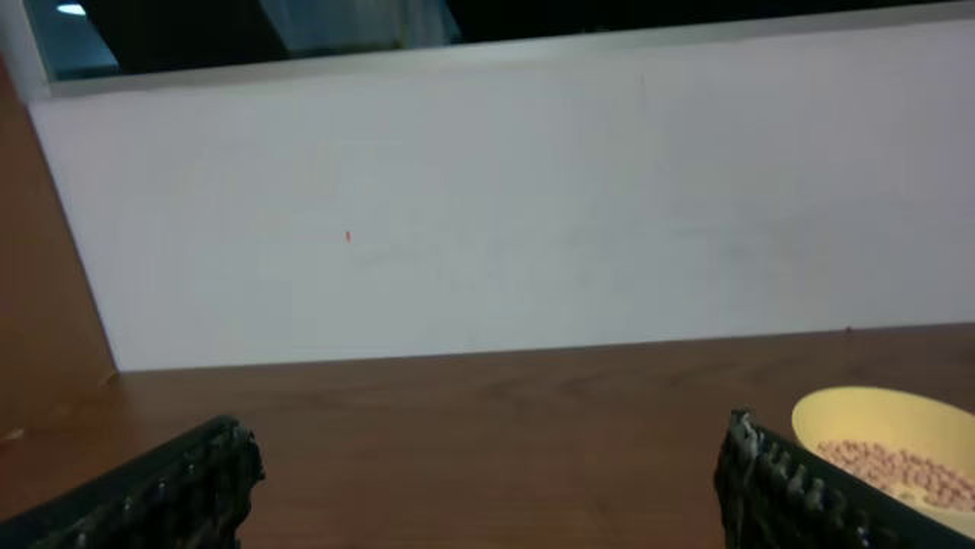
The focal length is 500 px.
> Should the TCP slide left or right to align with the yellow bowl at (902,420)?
right
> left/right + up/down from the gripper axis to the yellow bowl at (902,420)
28 centimetres to the right, 17 centimetres down
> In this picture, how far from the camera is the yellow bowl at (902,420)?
34 centimetres
